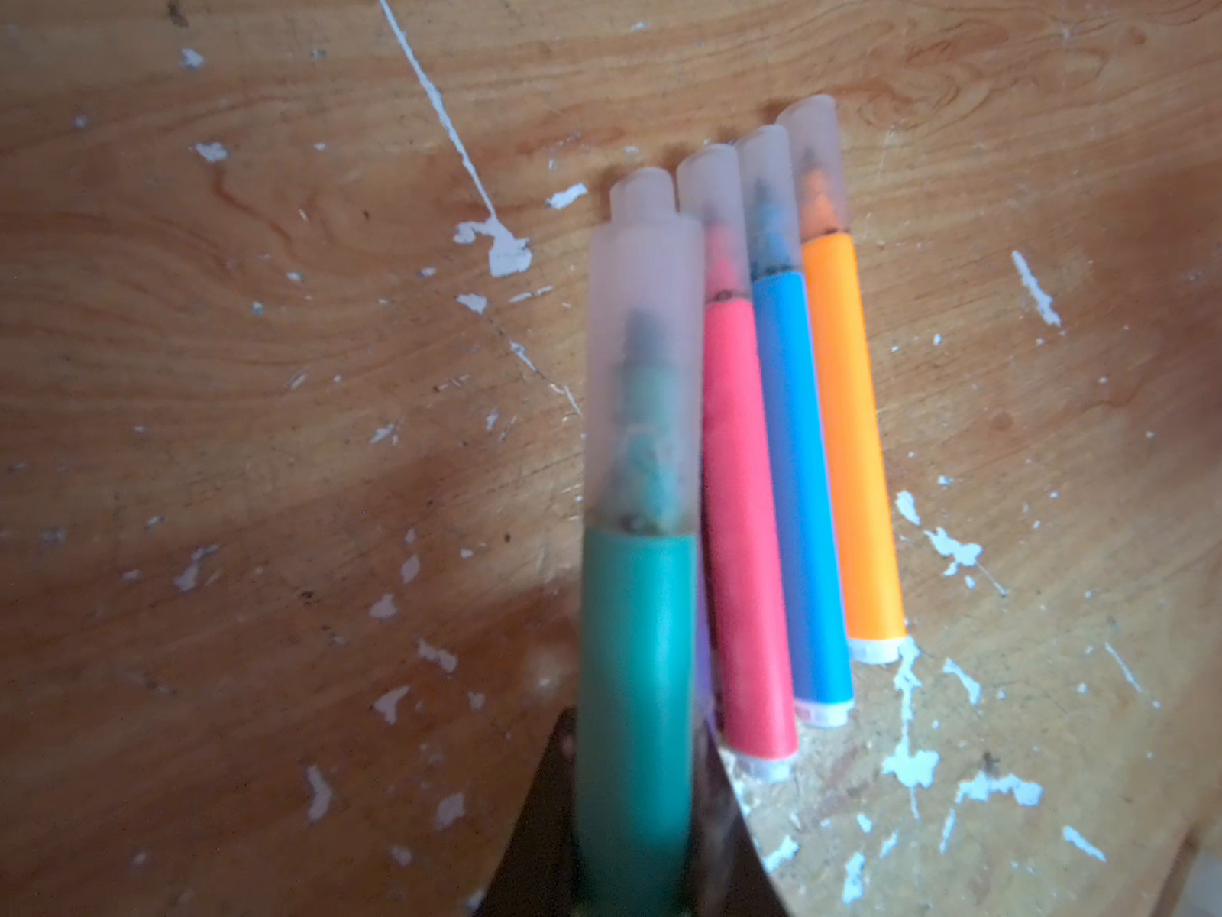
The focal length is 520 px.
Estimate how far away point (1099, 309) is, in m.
0.179
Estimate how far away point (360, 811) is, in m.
0.096
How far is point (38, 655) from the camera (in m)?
0.085
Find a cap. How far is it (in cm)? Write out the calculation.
Location: (807, 119)
Edges: (803, 99), (831, 233)
Size in pixels = √((831 − 803)² + (233 − 99)²) = 137 px
Real size ≈ 3.5 cm
Depth = focal length × real size ÷ size in pixels = 520 × 3.5 ÷ 137 = 13.3 cm
